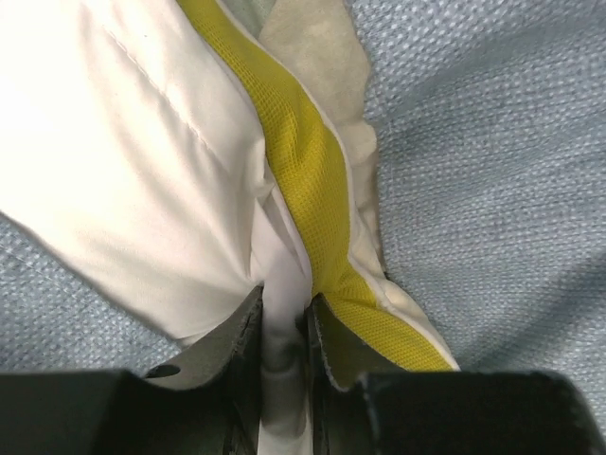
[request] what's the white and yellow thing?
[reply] a crumpled piece of cloth
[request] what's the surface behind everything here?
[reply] it's a grey-blue woven fabric.
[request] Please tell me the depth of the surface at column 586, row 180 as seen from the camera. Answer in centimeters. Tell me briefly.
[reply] Close to 14 cm.
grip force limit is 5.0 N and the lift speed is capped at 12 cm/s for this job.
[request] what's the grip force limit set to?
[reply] the grip force limit is 5.0 N.
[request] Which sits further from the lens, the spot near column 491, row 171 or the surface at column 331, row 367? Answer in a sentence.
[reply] The spot near column 491, row 171 is the more distant one.
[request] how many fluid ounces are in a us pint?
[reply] there are 16 us fluid ounces in a us pint.
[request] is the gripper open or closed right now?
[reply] it's mostly closed, with its fingers pinching some material.
